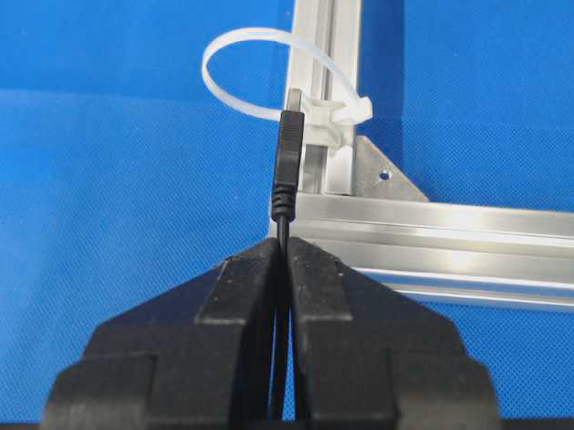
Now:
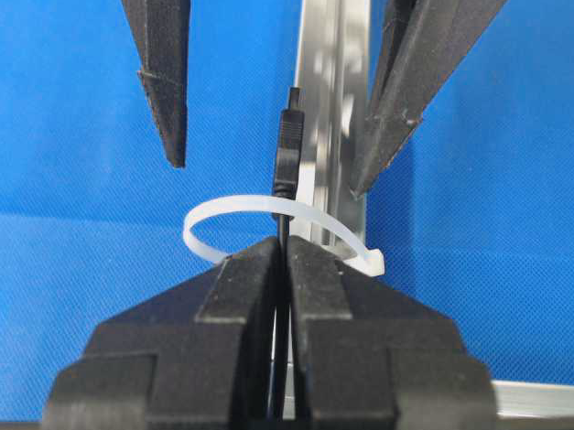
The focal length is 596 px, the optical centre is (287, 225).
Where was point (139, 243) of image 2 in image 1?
[162, 116]
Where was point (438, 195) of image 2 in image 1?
[425, 75]
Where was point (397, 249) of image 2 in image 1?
[387, 118]
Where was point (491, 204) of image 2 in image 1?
[472, 83]
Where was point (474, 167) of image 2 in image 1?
[459, 53]
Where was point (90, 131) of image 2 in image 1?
[116, 24]
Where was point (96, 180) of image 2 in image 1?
[123, 65]
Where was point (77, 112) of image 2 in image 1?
[104, 9]
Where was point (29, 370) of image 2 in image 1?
[70, 216]
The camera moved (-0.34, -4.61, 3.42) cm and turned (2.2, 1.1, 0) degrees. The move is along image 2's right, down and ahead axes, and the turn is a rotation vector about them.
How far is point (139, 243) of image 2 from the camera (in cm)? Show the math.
In image 1: (162, 116)
Lens distortion: small
Corrected for the turn = (162, 116) rotated by (-2.2, -1.1, 0) degrees = (151, 139)
Shift in y = 139 - 243 = -104 px
Pixels from centre = 139 - 225 = -86 px
Depth = (focal length · move down - pixels from centre · move ahead) / shift = (596 · (-4.61) - (-86) · 3.42) / (-104) = (-2747.56 - (-294.12)) / (-104) = -2453.44 / (-104) = 23.6 cm
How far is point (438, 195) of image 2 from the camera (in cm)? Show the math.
In image 1: (425, 75)
Lens distortion: small
Corrected for the turn = (425, 75) rotated by (-2.2, -1.1, 0) degrees = (412, 100)
Shift in y = 100 - 195 = -95 px
Pixels from centre = 100 - 225 = -125 px
Depth = (focal length · move down - pixels from centre · move ahead) / shift = (596 · (-4.61) - (-125) · 3.42) / (-95) = (-2747.56 - (-427.5)) / (-95) = -2320.06 / (-95) = 24.4 cm
